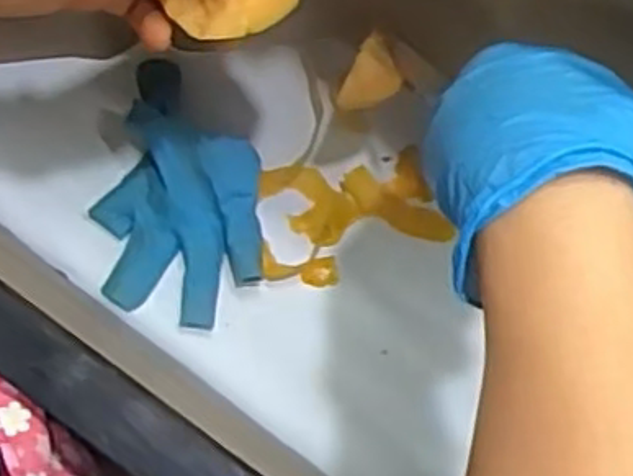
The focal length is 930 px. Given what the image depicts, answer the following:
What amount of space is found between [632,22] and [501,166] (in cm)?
12.3

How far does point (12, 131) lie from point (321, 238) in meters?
0.193

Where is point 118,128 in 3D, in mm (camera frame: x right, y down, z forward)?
(-117, -65, 559)

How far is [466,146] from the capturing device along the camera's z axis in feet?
0.963

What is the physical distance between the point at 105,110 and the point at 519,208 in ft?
1.170

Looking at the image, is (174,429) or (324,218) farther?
(324,218)

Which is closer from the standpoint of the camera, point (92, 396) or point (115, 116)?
point (92, 396)

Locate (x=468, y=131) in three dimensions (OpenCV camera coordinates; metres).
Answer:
(0.049, -0.034, 0.299)

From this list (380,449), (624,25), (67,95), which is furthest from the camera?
(67,95)

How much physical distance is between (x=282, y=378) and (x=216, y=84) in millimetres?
183

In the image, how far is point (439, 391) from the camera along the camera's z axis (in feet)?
1.722

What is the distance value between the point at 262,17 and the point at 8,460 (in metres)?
0.210

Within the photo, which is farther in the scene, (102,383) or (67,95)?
(67,95)

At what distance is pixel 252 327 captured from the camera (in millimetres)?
538

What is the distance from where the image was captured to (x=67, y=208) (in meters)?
0.547

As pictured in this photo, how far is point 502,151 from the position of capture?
27.9cm

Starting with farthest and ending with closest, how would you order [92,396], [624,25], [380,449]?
[380,449] → [624,25] → [92,396]

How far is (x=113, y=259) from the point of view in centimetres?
54.4

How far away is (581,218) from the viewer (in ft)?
0.854

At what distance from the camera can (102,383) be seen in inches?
11.23

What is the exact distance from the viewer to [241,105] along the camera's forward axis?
0.567 m

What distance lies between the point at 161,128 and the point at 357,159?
0.116 m

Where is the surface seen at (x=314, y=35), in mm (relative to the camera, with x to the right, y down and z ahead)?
(-1, -125, 577)
